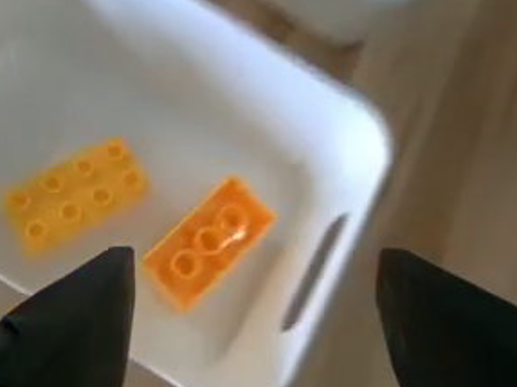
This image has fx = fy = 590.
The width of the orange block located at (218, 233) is 3.2 centimeters.
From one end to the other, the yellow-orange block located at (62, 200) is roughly 6.3 centimeters.
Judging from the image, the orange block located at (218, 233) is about 6.2 centimeters long.
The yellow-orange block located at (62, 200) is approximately 3.3 centimeters in width.
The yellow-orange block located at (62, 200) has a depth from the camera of 26.4 centimeters.
